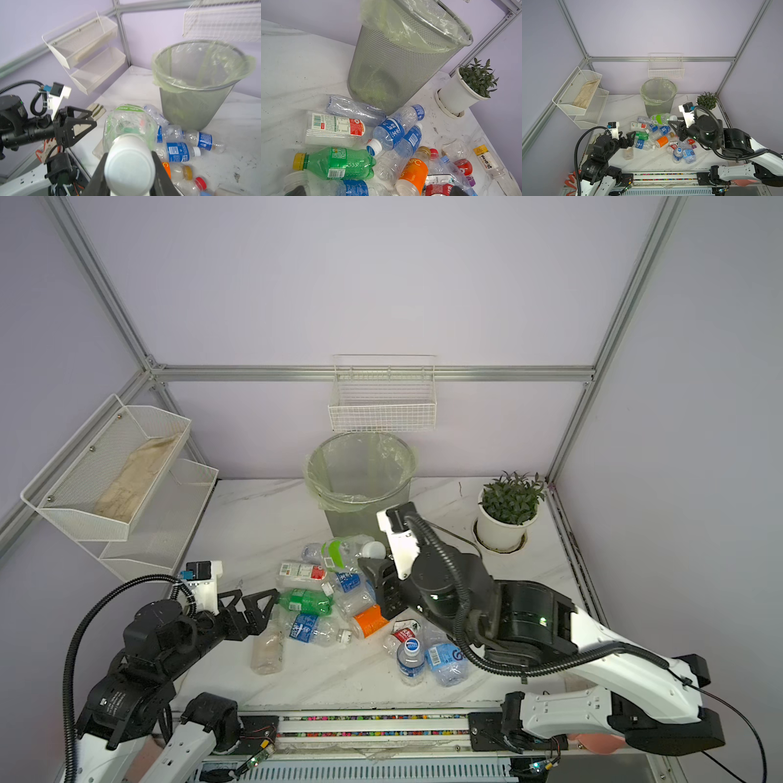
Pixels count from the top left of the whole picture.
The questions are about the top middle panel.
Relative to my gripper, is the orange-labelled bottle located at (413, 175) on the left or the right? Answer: right
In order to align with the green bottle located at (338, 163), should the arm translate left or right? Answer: left
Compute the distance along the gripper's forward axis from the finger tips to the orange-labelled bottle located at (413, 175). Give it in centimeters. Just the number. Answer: 17.4
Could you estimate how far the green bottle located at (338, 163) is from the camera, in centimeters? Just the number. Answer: 27.6
